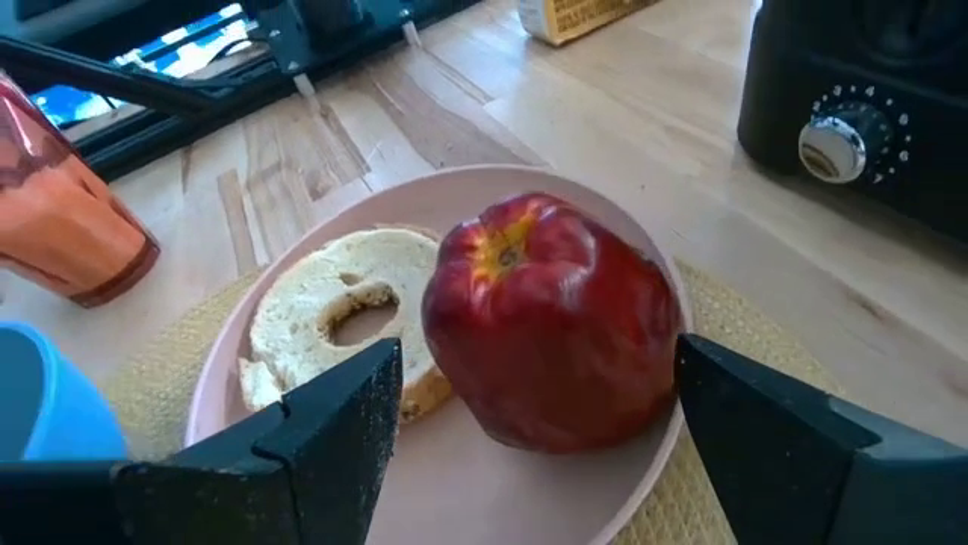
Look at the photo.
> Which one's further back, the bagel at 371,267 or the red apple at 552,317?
The bagel
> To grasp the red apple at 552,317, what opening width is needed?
Approximately 6.4 centimeters
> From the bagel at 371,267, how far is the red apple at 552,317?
Approximately 13.1 centimeters
